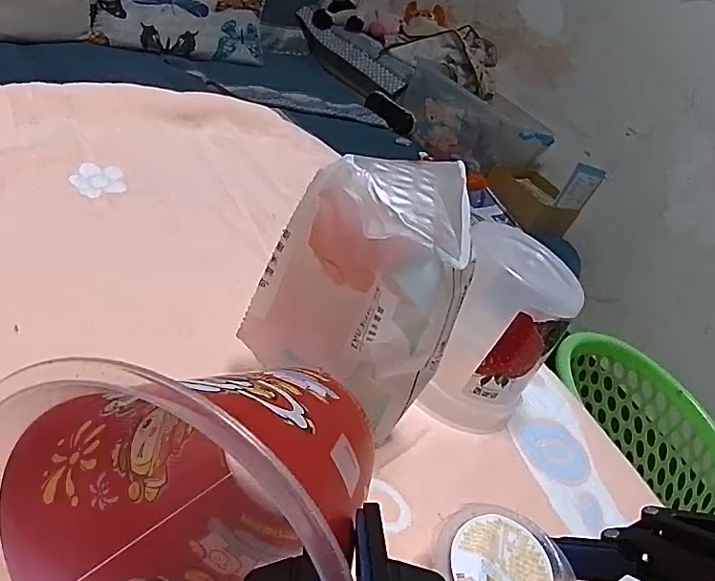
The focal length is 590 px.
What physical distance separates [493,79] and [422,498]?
1867 millimetres

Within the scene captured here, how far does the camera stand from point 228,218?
1.228 ft

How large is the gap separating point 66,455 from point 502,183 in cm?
164.2

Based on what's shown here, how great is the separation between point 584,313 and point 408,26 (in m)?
1.176

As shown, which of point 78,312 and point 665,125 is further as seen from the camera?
point 665,125

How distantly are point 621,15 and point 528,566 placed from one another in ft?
5.983

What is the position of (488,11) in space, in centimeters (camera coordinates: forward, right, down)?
(186.7, 45.9, -98.5)

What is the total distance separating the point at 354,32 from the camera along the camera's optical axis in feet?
6.707

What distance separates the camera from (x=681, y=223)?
1499mm

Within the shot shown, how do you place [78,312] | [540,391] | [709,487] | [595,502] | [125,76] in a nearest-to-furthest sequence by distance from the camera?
[78,312]
[595,502]
[540,391]
[709,487]
[125,76]

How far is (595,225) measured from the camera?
169.3 centimetres

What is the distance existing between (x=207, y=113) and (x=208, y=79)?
4.031 feet

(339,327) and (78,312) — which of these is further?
(78,312)

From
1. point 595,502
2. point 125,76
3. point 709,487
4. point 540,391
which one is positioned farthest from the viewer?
point 125,76

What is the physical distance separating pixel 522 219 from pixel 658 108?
55.1cm

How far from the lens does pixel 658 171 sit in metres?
1.534

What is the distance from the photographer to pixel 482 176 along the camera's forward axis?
167.7cm

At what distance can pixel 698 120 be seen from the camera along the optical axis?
1.429 m

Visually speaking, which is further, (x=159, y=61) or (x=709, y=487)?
(x=159, y=61)

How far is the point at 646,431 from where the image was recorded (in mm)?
609

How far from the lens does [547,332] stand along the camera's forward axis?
0.918ft

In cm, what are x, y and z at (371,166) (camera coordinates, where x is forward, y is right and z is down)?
(21.3, 0.5, -4.5)

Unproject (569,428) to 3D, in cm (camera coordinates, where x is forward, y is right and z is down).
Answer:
(36.3, 14.0, 8.8)
